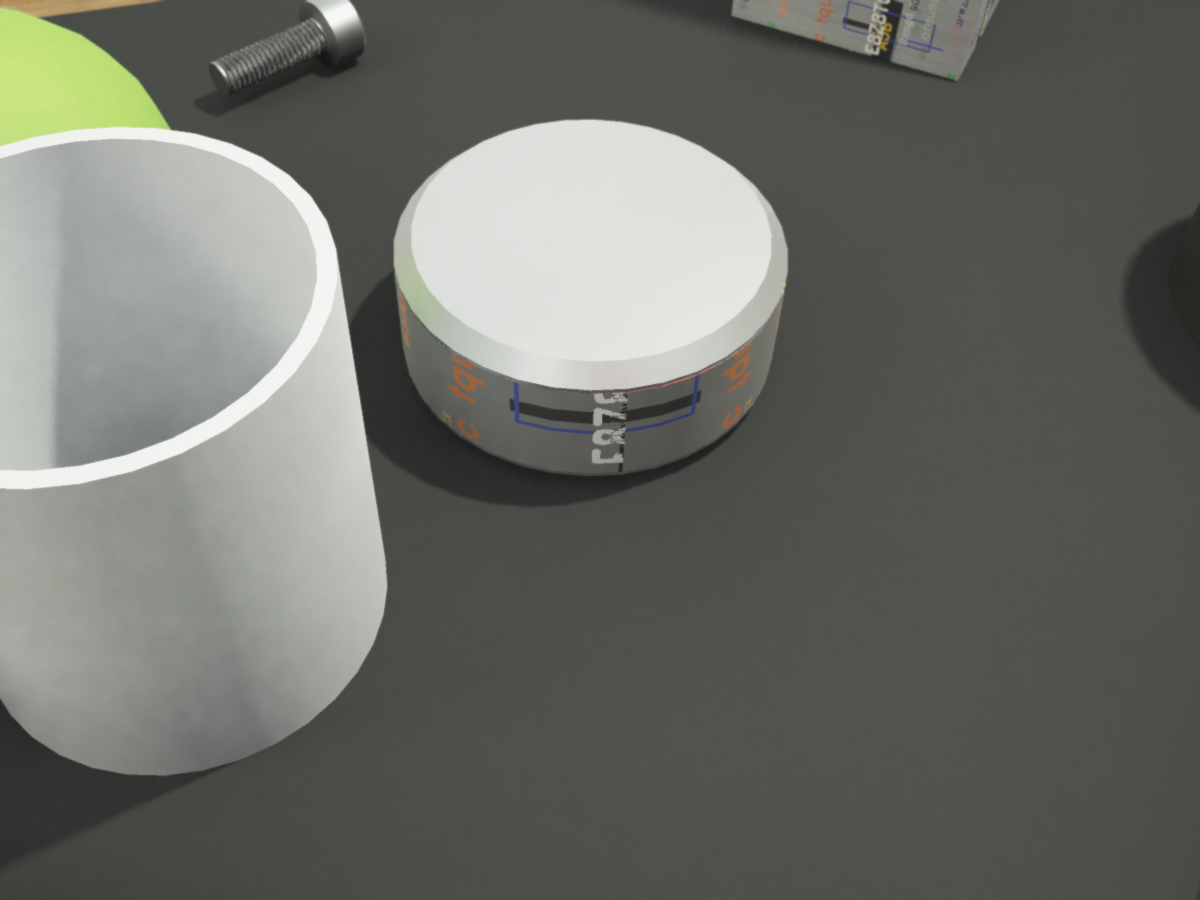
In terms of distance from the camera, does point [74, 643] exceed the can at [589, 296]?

No

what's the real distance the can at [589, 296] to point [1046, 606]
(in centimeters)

11.2cm

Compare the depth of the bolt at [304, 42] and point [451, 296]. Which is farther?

The bolt at [304, 42]

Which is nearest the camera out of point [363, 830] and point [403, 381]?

Point [363, 830]

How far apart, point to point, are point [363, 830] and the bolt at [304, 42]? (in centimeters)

22.5cm

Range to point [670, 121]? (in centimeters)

37.1cm

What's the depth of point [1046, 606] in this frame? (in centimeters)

27.3cm

